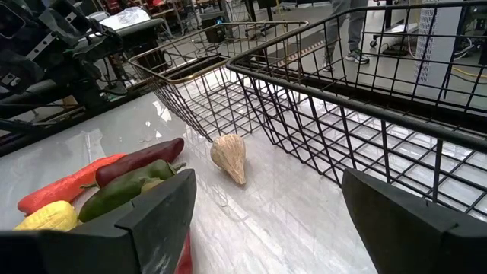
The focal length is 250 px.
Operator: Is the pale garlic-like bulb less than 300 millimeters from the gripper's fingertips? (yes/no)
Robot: Yes.
